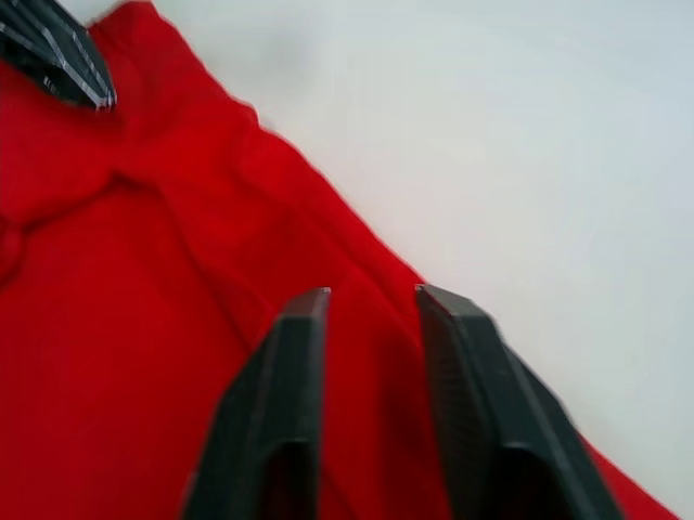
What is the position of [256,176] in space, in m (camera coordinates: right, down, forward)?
(-0.033, -0.029, 0.153)

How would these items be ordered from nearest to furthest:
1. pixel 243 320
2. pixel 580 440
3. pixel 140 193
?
pixel 580 440 → pixel 243 320 → pixel 140 193

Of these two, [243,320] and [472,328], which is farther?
[243,320]

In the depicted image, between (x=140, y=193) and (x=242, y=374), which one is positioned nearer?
(x=242, y=374)

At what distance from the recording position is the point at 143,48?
20.4 centimetres

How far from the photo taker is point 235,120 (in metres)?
0.175

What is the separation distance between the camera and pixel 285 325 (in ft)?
0.240

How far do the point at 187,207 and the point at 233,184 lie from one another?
0.018 m

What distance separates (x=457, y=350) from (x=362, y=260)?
2.38 inches

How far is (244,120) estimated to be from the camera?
17.5 cm

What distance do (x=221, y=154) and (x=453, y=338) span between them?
12.6cm

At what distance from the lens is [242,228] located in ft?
0.460

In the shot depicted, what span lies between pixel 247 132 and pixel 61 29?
0.290 feet

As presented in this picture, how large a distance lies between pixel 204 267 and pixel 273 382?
0.250ft

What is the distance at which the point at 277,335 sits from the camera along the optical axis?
0.072 metres

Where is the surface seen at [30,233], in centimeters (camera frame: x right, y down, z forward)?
(-11.4, -0.9, 15.2)

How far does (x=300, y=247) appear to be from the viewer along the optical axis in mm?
131

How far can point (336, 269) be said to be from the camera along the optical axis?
0.124m

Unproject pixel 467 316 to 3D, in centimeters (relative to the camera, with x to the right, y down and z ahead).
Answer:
(2.1, 1.0, 7.4)

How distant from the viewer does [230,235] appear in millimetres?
139

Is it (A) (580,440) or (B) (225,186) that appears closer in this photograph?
(A) (580,440)

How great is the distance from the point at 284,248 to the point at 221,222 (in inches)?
1.04

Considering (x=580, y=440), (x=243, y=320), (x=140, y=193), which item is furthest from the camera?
(x=140, y=193)
